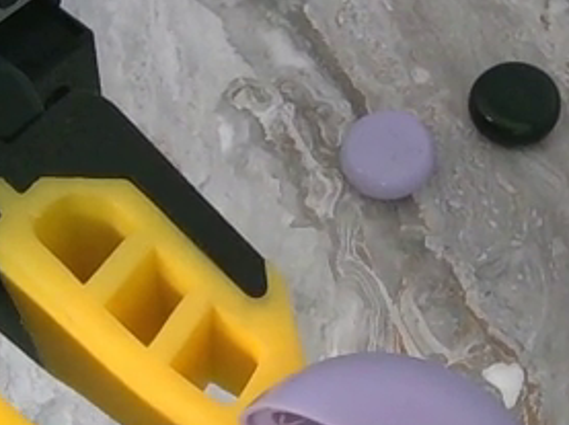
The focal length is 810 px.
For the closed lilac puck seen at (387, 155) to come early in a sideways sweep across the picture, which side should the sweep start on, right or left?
right
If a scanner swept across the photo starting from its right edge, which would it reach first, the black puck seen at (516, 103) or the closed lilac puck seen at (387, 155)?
the black puck
